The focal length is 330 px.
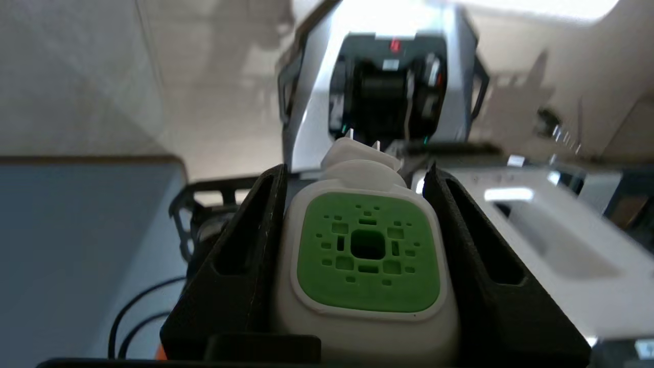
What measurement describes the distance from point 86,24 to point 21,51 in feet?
0.783

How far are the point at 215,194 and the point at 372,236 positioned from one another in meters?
0.358

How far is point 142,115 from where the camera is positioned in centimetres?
115.2

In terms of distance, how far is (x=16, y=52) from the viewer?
3.340 feet

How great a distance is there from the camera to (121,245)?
1013 millimetres

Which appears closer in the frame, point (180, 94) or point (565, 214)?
point (565, 214)

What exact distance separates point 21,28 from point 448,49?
4.056ft

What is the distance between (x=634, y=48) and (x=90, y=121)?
1.891 meters

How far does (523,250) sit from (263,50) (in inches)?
38.08

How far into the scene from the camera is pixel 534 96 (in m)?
1.214

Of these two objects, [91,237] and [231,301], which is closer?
[231,301]

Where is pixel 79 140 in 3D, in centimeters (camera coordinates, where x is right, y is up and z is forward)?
(-89.9, 17.3, 118.7)

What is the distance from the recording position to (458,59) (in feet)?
2.784

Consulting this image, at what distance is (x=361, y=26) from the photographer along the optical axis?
0.809 meters

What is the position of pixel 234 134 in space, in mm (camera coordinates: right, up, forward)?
(-343, 199, 1210)

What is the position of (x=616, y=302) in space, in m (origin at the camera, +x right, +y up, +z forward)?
(0.235, -0.093, 0.269)

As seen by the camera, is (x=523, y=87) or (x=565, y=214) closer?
(x=565, y=214)

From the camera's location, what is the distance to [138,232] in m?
1.056

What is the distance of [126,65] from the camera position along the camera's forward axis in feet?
3.457

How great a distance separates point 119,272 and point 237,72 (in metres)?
0.708

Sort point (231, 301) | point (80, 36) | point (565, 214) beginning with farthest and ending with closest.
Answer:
point (80, 36)
point (565, 214)
point (231, 301)

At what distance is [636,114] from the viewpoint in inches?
49.04

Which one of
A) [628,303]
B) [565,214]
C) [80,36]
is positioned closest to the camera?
[628,303]
